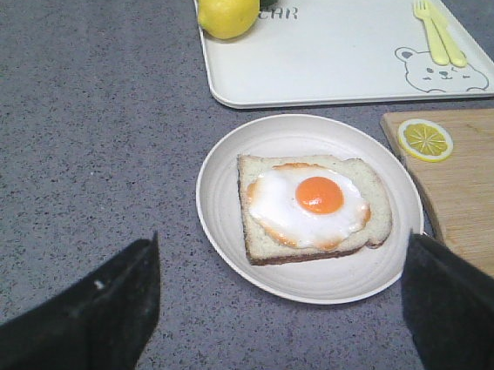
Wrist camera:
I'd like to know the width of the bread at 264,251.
approximately 0.134 m
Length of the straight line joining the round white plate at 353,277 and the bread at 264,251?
approximately 0.077 m
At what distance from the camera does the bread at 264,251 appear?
approximately 0.340 m
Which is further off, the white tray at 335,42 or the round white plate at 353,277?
the white tray
